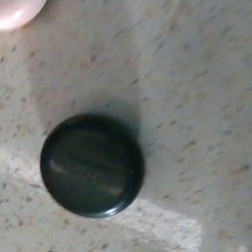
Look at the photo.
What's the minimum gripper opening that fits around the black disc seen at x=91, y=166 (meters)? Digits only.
0.048
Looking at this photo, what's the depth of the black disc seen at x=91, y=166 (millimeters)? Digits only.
164
